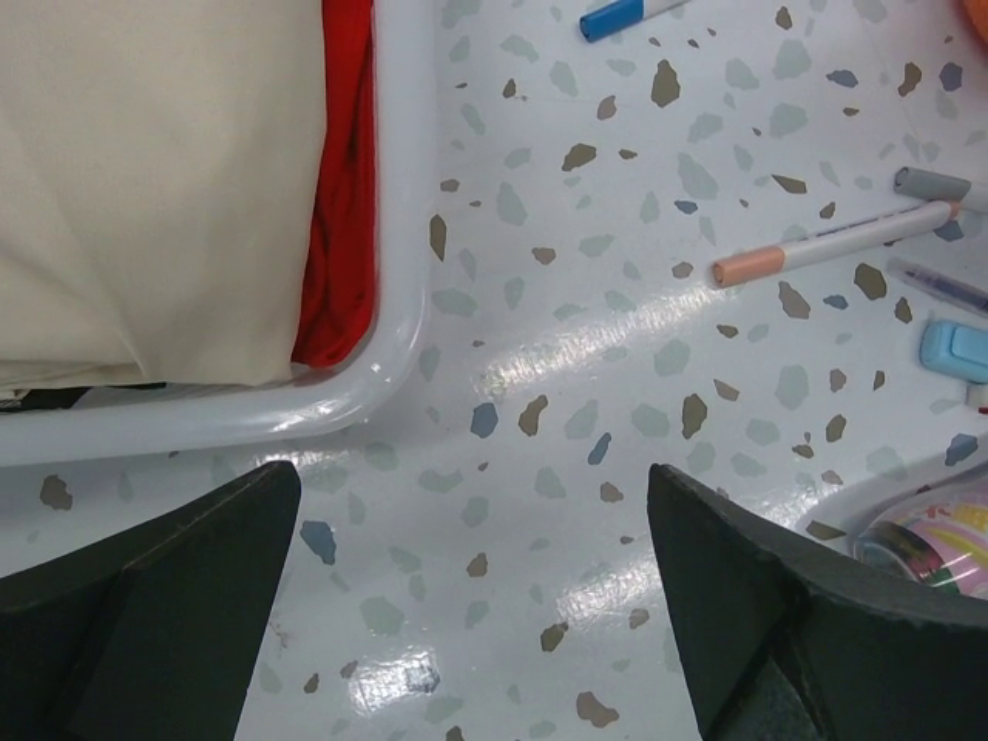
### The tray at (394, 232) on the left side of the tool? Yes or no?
yes

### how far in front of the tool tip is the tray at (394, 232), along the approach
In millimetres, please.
Close to 67 mm.

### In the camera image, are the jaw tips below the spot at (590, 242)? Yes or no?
Yes.

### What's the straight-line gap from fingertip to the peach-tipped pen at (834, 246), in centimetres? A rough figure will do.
23 cm in a straight line.

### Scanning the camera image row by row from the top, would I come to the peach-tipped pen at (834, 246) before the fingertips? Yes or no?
Yes.

